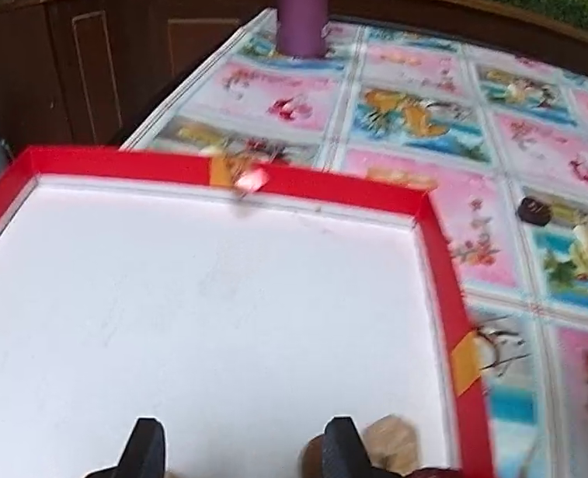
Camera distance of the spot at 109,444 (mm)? Roughly 164 mm.
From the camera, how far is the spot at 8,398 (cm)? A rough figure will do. Roughly 17 cm.
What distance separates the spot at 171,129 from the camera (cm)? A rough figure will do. Roughly 36 cm.
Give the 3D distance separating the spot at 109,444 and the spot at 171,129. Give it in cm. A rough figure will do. Roughly 26 cm.
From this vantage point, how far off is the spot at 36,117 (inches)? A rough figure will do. Roughly 55 in.
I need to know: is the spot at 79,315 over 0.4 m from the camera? No.
